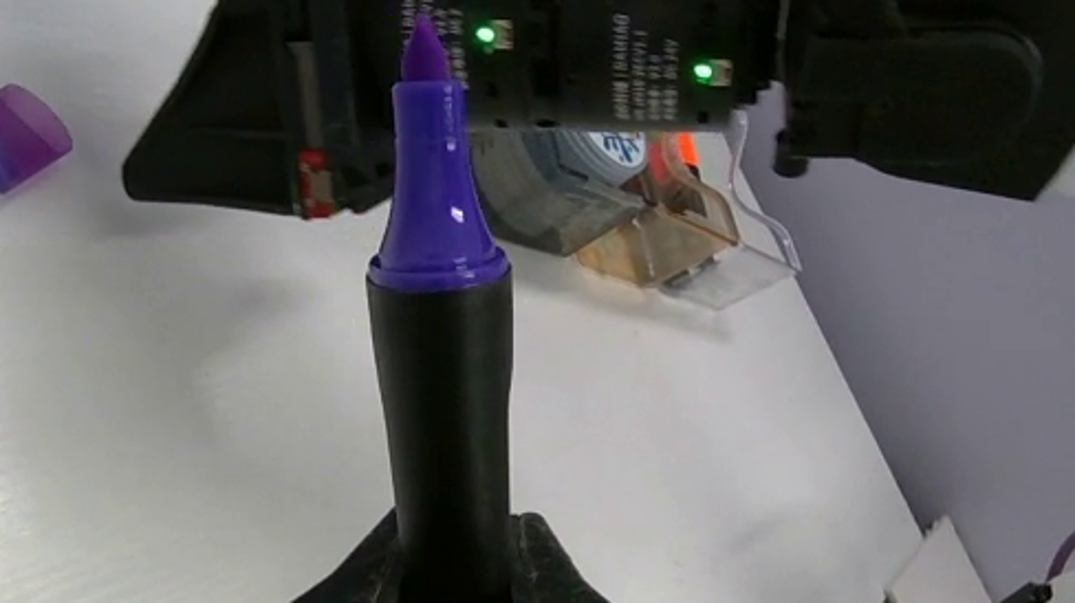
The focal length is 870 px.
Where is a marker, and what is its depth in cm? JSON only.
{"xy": [439, 276], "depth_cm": 8.9}
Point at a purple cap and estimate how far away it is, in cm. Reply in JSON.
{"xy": [3, 139], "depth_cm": 26.5}
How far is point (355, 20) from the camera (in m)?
0.228
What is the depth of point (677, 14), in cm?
21.3
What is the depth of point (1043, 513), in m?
0.721
